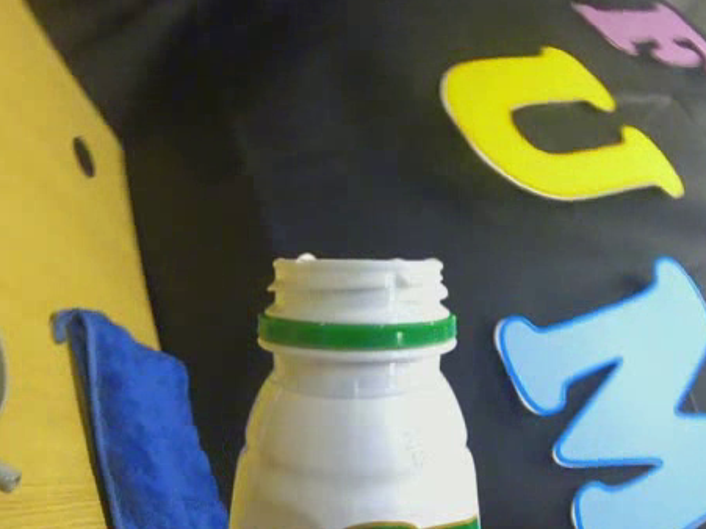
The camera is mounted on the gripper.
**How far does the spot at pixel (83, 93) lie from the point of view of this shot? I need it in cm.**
56.8

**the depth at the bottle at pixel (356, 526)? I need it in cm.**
7.2

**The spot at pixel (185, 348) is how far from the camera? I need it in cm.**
49.6

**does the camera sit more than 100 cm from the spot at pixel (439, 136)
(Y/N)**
N.

